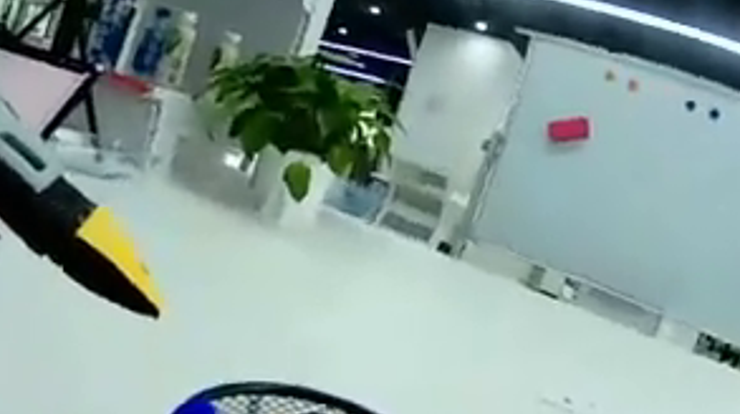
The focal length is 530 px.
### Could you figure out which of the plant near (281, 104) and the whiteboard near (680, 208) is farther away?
the whiteboard

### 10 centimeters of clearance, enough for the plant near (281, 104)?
no

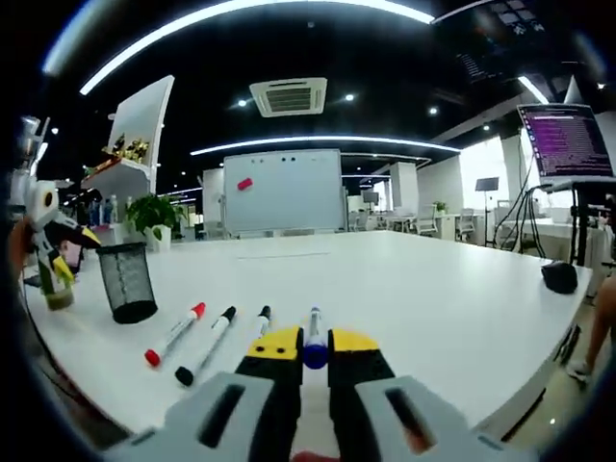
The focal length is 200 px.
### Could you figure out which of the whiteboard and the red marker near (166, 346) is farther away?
the whiteboard

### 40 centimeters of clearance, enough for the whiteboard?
no

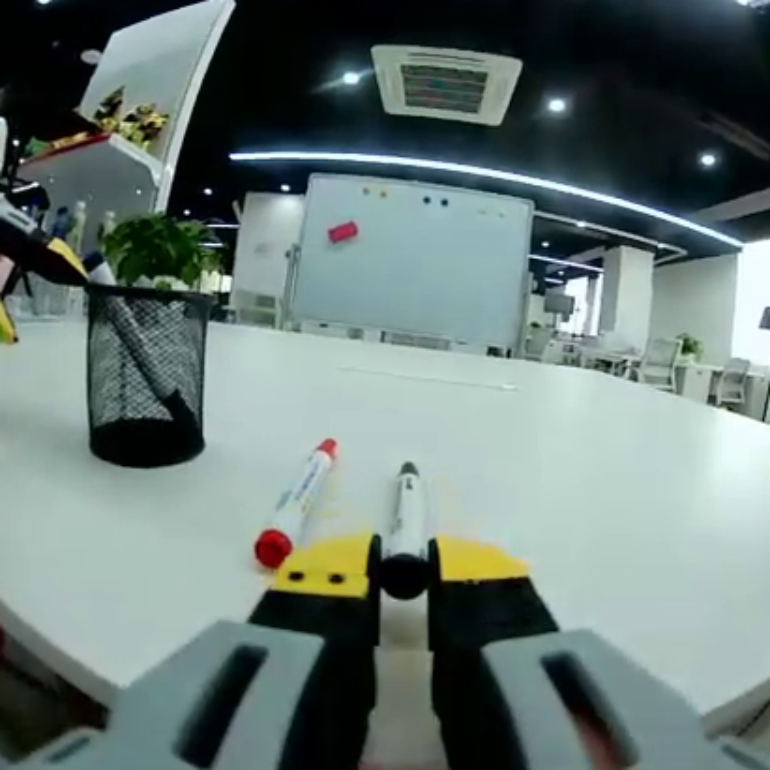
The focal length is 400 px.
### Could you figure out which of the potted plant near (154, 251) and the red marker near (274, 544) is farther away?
the potted plant

